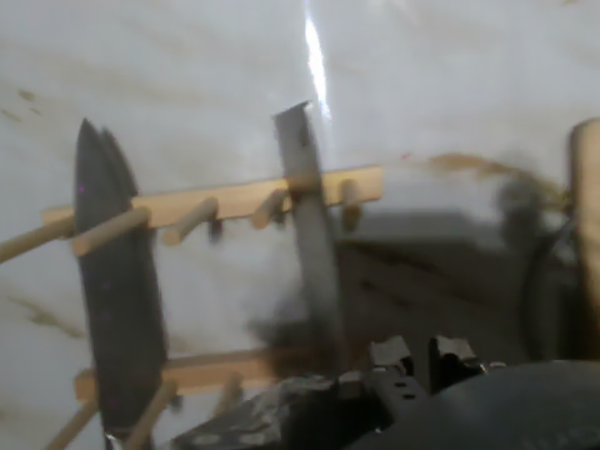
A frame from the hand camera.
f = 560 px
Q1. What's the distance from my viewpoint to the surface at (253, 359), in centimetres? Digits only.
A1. 38.7

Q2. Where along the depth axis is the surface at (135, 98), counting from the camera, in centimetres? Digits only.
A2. 35.9

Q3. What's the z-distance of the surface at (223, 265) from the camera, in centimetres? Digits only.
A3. 37.7

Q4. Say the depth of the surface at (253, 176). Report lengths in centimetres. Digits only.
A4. 36.6

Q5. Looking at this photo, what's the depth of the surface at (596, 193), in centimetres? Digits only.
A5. 34.1

